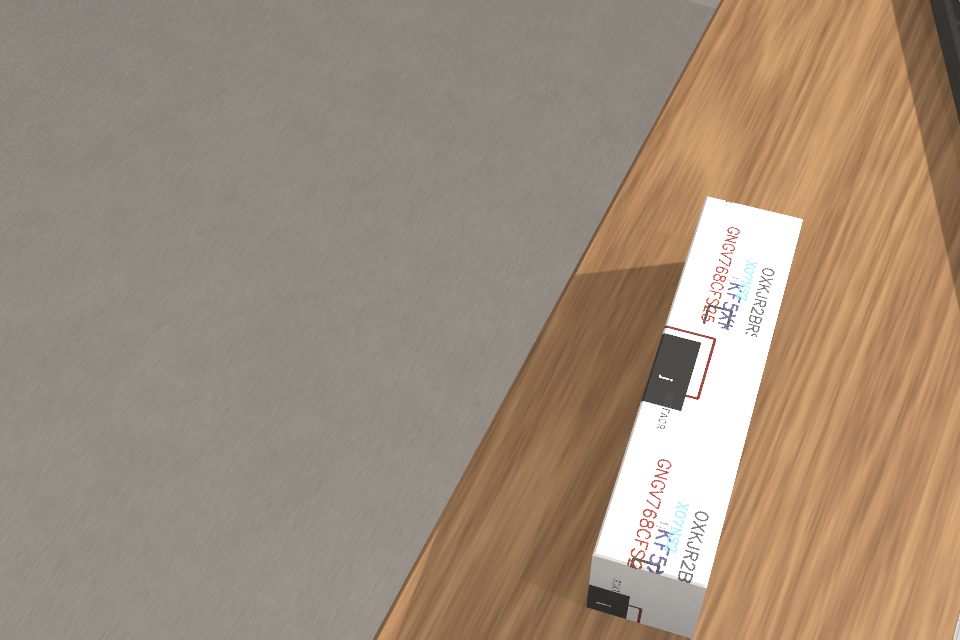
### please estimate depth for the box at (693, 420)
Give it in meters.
0.53 m.

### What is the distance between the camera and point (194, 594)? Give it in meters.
1.56 m.

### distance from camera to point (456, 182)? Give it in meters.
1.90 m.

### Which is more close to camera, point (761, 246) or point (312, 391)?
Point (761, 246).

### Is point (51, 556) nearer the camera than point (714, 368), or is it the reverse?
Point (714, 368).

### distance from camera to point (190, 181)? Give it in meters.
1.91 m.

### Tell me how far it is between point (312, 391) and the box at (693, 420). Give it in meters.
1.21 m.

